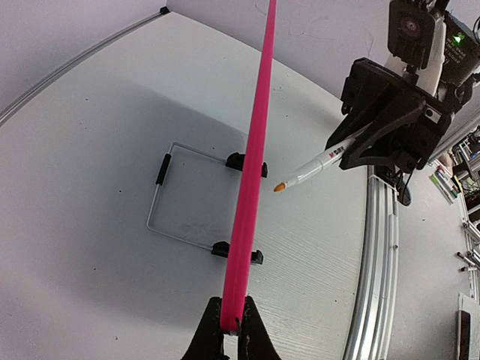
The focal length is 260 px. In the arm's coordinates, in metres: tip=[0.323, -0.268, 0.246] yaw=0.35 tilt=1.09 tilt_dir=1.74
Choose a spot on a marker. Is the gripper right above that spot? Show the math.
Marker: at (324, 160)
Going straight down, the gripper lands at: (173, 321)
Error right in the image ≈ 0.057 m
Error up in the image ≈ 0.083 m
Image right, in the arm's axes = (cos(yaw), sin(yaw)) = (cos(0.35), sin(0.35)) = (0.939, 0.343)
Image up, in the arm's axes = (-sin(yaw), cos(yaw)) = (-0.343, 0.939)
Move = error right · image right + error up · image up = 0.057 · (0.939, 0.343) + 0.083 · (-0.343, 0.939) = (0.025, 0.097) m
New position = tip + move = (0.323, -0.268) + (0.025, 0.097) = (0.348, -0.171) m
Distance to move = √(0.025² + 0.097²) = 0.100 m
Lined up (within 0.02 m)? 0.100 ≥ 0.02, so no
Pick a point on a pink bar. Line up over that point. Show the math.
Pink bar: at (249, 195)
Going straight down, the gripper lands at: (173, 321)
Error right in the image ≈ -0.008 m, ignoring height (the point only appears right of the landing spot because of the viewpoint)
Error up in the image ≈ 0.028 m
Image right, in the arm's axes = (cos(yaw), sin(yaw)) = (cos(0.35), sin(0.35)) = (0.939, 0.343)
Image up, in the arm's axes = (-sin(yaw), cos(yaw)) = (-0.343, 0.939)
Move = error right · image right + error up · image up = -0.008 · (0.939, 0.343) + 0.028 · (-0.343, 0.939) = (-0.017, 0.024) m
New position = tip + move = (0.323, -0.268) + (-0.017, 0.024) = (0.306, -0.244) m
Distance to move = √((-0.017)² + 0.024²) = 0.029 m
Already lined up (within 0.02 m)? 0.029 ≥ 0.02, so no
